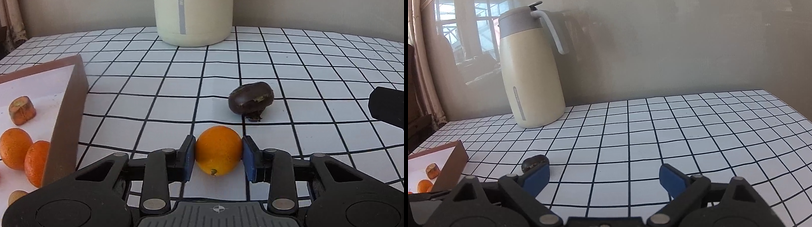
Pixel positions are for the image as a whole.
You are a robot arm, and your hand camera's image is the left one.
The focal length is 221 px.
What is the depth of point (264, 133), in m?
0.187
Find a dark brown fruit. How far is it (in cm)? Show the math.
Position in the image: (251, 97)
Edge pixels: (239, 114), (263, 81)
Size in pixels = sqrt((263 - 239)^2 + (114 - 81)^2) = 41 px
True size: about 3.7 cm
Distance = focal length * true size / size in pixels = 221 * 3.7 / 41 = 19.9 cm
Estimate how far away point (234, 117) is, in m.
0.206
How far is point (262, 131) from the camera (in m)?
0.189
